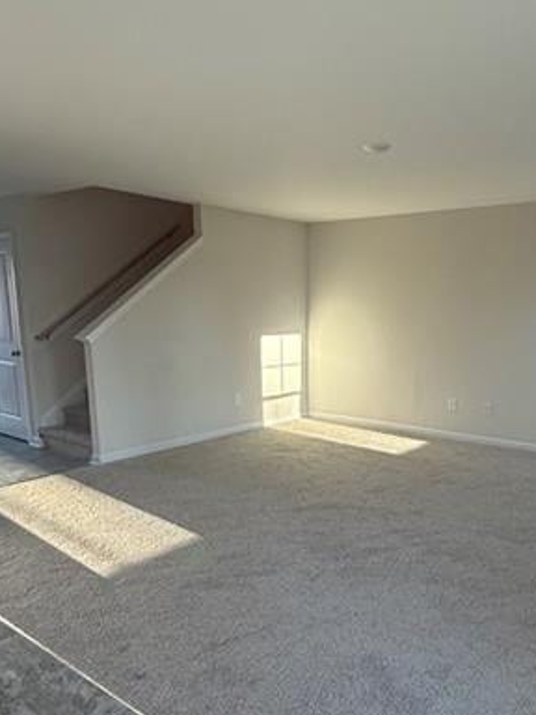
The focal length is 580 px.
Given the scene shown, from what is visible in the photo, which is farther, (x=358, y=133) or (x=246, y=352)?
(x=246, y=352)

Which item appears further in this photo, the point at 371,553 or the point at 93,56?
the point at 371,553

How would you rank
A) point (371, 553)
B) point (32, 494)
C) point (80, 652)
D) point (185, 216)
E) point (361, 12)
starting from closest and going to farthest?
point (361, 12), point (80, 652), point (371, 553), point (32, 494), point (185, 216)

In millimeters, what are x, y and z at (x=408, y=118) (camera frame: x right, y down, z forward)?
(753, -1215, 3048)

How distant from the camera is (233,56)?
8.01 ft

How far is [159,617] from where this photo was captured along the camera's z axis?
276 cm

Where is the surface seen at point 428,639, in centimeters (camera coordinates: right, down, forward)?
(74, 129, 242)

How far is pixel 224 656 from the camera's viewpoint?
2.41 meters

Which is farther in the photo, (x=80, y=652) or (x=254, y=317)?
(x=254, y=317)

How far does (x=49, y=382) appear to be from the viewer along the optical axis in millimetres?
6317

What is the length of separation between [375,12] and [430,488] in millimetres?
3409

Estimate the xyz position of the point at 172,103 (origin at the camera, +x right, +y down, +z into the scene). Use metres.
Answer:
(-0.43, -1.21, 3.06)

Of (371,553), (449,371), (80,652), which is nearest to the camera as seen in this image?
(80,652)

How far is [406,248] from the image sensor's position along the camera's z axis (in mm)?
6258

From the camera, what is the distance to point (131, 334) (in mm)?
5652

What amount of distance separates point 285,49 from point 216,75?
16.5 inches

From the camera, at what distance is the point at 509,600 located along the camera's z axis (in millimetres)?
2701

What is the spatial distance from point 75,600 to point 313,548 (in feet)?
4.35

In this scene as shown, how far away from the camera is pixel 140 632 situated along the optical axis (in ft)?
8.64

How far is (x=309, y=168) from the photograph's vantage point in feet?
13.9

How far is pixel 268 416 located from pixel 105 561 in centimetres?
367

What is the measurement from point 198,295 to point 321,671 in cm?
437

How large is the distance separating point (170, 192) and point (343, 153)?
7.29ft
